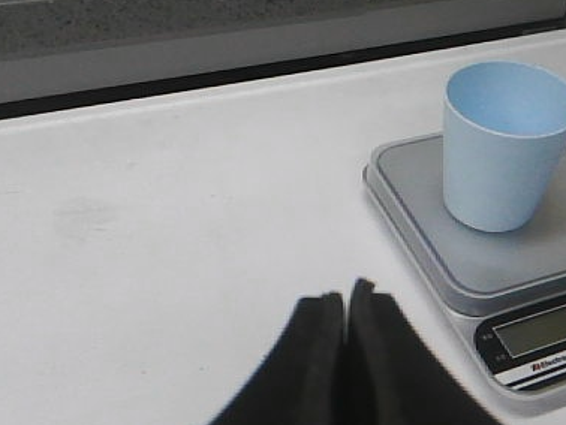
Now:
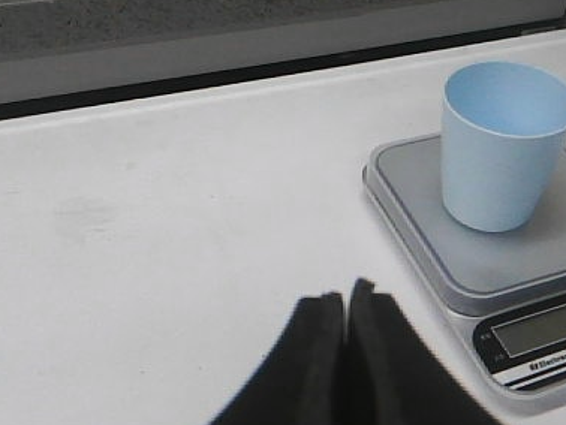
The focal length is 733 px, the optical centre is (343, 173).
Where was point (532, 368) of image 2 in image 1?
[534, 369]
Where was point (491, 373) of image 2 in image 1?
[493, 373]
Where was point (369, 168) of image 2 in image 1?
[369, 168]
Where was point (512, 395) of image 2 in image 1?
[514, 396]
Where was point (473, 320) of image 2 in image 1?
[475, 321]
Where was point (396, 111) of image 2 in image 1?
[396, 111]
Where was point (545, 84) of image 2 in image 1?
[547, 84]
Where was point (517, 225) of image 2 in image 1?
[518, 225]
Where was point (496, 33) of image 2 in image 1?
[496, 33]
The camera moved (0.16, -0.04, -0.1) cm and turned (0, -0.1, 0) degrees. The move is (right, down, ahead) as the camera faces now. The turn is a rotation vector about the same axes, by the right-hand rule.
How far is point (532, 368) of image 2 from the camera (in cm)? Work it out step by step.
In image 1: (534, 369)
Lens distortion: small
With the camera's turn undone = (534, 369) rotated by (0, 0.1, 0) degrees = (535, 369)
Disparity in x = 535 - 532 = 3 px, too small to triangulate
Estimated depth ≈ 39.1 cm
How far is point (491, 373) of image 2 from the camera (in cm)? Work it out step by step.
In image 1: (493, 373)
Lens distortion: small
With the camera's turn undone = (493, 373) rotated by (0, 0.1, 0) degrees = (494, 373)
Disparity in x = 494 - 491 = 3 px, too small to triangulate
Estimated depth ≈ 38.8 cm
